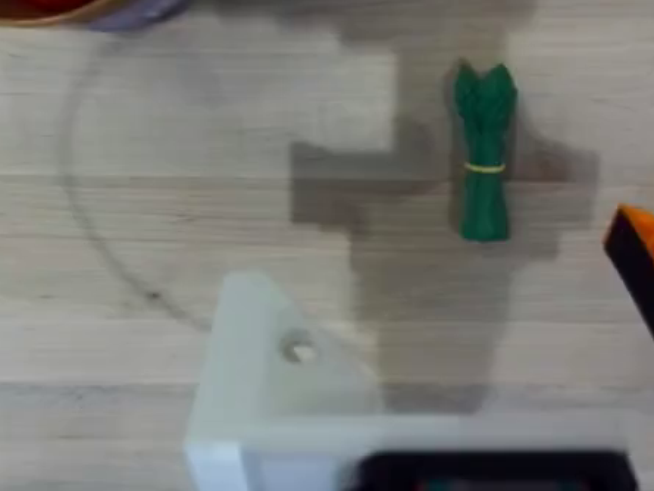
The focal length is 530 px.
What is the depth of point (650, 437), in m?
0.356
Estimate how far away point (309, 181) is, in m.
0.320
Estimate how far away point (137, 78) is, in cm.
31.0
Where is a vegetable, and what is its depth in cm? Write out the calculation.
Location: (485, 149)
Endpoints: (484, 72), (484, 241)
Size in the image = 241 − 72 = 169 px
Actual size ≈ 9.6 cm
Depth = focal length × actual size ÷ size in the image = 530 × 9.6 ÷ 169 = 30.1 cm
